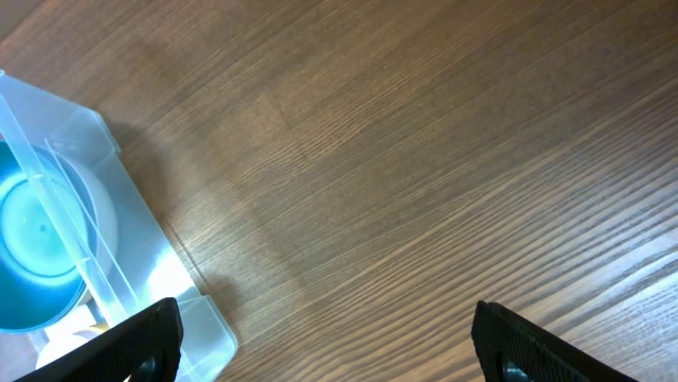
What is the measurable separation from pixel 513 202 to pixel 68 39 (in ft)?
1.827

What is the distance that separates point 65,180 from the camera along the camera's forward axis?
0.293m

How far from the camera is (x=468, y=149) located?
1.080ft

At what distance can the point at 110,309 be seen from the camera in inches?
10.06

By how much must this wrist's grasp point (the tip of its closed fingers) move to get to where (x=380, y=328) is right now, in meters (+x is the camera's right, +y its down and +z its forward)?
(0.045, 0.103, 0.247)

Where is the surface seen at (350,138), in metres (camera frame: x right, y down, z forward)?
(0.015, -0.053, 0.353)

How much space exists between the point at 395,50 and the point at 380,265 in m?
0.217

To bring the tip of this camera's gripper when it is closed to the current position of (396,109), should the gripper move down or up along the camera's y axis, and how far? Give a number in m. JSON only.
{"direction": "up", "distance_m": 0.115}

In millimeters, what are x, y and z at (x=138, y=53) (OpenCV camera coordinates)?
(-238, -164, 411)

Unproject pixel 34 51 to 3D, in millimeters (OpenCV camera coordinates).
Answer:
(-393, -180, 444)

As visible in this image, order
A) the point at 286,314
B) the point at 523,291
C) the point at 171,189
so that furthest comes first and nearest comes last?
the point at 171,189 → the point at 286,314 → the point at 523,291

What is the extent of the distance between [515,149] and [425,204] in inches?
3.84

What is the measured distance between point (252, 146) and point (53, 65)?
0.301m

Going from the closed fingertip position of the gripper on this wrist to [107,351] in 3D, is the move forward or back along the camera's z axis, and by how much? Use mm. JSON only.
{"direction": "back", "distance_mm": 31}

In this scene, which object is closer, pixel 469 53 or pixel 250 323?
pixel 469 53

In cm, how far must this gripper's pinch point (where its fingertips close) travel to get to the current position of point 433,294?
26.4

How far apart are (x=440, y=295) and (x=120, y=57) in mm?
457

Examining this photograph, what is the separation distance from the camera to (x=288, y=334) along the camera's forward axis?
361 mm

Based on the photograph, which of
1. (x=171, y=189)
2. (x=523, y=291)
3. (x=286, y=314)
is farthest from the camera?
(x=171, y=189)

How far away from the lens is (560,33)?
316mm

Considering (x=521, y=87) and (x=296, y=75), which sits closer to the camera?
(x=521, y=87)

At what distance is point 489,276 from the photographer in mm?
323

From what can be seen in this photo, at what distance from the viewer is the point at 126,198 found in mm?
367

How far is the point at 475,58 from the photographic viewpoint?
0.331 metres

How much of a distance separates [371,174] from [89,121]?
0.330m

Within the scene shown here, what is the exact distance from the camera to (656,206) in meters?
0.296
